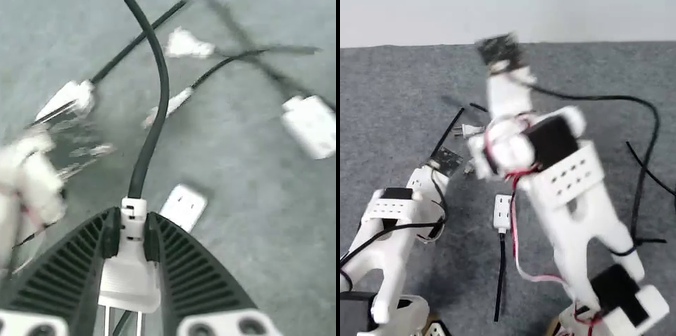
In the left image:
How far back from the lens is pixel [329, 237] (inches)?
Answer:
Approximately 11.4 inches.
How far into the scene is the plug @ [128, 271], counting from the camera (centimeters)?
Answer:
It's 12.9 centimeters away.
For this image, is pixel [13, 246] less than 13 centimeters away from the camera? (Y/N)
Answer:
N
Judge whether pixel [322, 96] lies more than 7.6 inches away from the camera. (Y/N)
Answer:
Y
